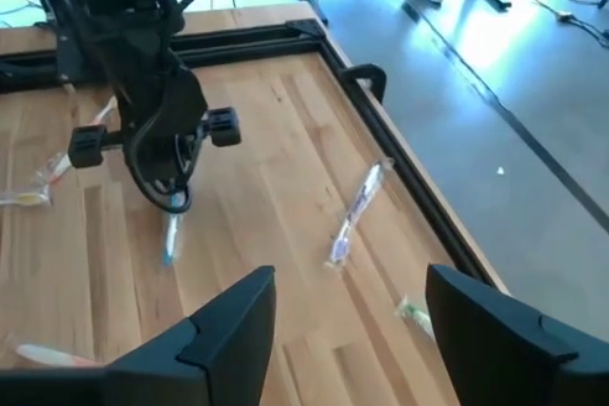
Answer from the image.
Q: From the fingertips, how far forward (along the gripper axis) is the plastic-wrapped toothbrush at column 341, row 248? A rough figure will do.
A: 34cm.
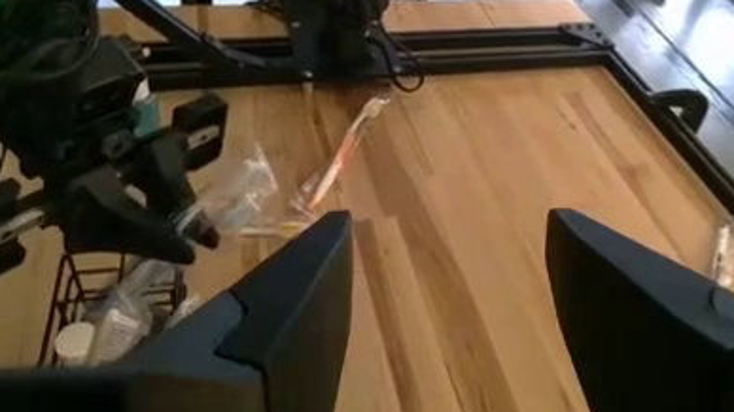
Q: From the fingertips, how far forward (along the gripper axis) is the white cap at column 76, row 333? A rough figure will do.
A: 20cm.
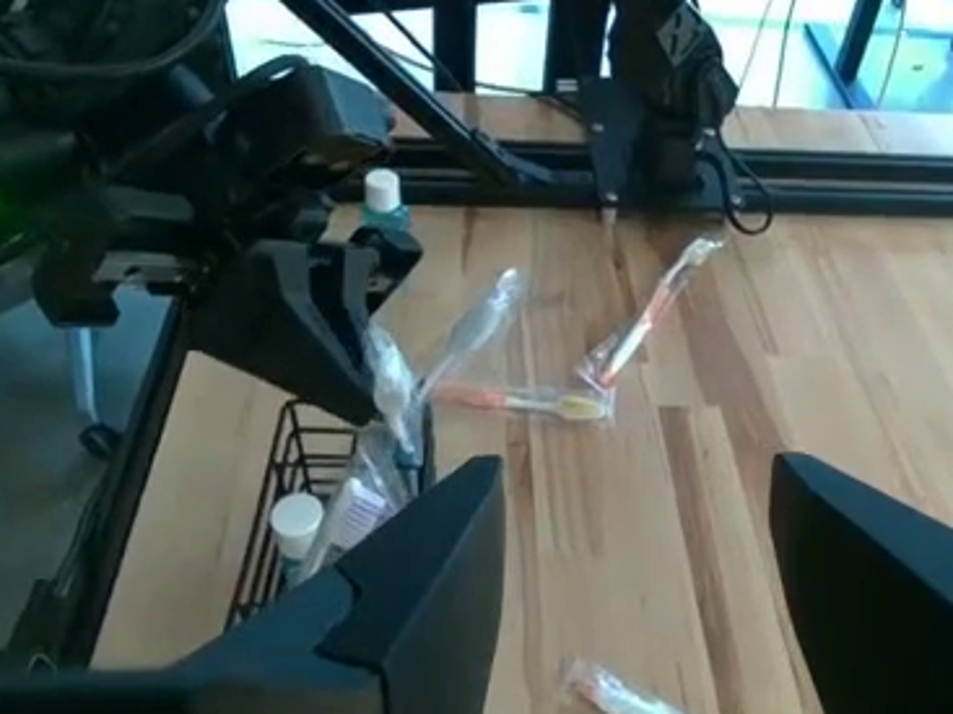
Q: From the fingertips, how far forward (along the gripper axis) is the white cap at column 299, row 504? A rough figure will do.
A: 23cm.
